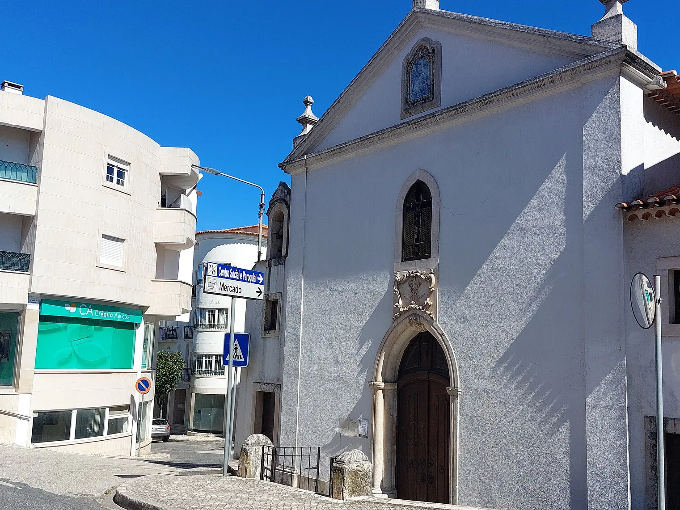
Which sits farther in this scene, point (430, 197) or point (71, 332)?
point (71, 332)

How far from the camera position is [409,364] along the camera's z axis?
43.3 feet

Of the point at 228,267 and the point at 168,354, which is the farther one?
the point at 168,354

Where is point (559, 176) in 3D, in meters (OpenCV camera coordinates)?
(3.56, -1.27, 10.71)

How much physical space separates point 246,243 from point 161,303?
57.6 feet

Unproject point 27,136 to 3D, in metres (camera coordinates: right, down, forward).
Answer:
(-9.93, -3.77, 21.99)

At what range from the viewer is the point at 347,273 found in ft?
47.5

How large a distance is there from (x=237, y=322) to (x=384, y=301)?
100ft

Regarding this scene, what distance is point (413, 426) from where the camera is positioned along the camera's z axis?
42.1 ft

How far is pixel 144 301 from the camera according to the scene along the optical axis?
2453 cm

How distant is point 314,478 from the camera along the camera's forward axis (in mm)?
14269

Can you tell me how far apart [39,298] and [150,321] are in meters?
5.56

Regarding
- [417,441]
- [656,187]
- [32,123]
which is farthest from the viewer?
[32,123]

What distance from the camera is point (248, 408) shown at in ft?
56.4

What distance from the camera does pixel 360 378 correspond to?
45.0 feet

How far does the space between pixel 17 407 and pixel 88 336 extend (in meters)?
3.22

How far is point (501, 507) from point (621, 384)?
9.73 ft

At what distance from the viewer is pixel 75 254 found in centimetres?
2183

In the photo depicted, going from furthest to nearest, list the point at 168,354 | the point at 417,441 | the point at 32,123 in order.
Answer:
the point at 168,354
the point at 32,123
the point at 417,441

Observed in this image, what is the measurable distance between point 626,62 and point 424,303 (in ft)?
17.5

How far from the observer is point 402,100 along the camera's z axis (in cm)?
1411

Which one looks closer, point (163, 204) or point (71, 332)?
point (71, 332)

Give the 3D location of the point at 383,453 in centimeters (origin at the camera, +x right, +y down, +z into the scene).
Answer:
(86, 391, 1292)
